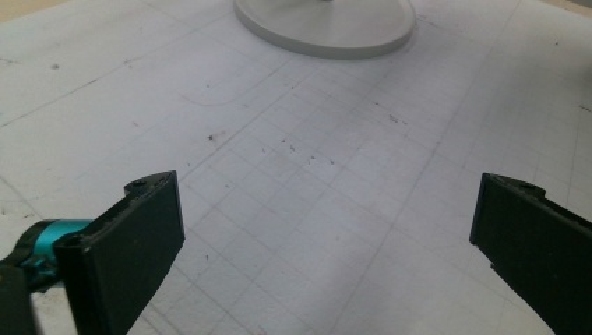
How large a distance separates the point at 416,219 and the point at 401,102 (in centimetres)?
11.5

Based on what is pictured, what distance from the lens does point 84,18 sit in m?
0.295

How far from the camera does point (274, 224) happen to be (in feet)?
0.605

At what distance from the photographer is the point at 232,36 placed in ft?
0.987

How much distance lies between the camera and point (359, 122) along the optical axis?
0.245m

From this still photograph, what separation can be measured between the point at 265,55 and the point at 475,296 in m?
0.251

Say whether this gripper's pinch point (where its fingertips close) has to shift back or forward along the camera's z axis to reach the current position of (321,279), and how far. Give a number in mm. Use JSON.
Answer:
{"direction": "forward", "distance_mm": 53}

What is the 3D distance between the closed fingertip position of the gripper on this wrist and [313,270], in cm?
7.5

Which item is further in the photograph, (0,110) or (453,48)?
(453,48)

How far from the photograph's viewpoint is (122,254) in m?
0.064

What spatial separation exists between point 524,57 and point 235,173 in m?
0.344

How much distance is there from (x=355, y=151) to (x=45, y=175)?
0.675 ft

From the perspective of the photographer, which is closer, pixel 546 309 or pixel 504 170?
pixel 546 309

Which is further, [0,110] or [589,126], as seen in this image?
[589,126]

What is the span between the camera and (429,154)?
0.232 m

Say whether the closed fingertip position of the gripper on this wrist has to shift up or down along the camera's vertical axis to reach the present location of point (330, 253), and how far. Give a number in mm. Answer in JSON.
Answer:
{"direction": "down", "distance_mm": 43}

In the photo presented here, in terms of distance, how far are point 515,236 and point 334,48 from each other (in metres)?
0.255

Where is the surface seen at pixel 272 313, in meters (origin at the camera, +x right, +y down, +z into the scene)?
(-0.012, 0.075, 0.154)

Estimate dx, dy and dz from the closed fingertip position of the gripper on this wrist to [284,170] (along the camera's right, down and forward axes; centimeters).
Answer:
(-1.8, -0.5, 9.5)

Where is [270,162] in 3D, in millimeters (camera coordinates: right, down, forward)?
(-18, -3, 212)

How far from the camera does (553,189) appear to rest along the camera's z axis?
0.223 m

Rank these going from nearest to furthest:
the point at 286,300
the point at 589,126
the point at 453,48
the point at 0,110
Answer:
the point at 286,300
the point at 0,110
the point at 589,126
the point at 453,48

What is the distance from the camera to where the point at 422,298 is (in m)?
0.166

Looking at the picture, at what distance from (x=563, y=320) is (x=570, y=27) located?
1.633ft

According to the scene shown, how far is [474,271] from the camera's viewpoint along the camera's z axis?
17.8 centimetres

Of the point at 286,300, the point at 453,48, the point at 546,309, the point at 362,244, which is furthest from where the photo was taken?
the point at 453,48

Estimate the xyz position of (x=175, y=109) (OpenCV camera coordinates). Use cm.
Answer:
(-9.3, -4.4, 23.4)
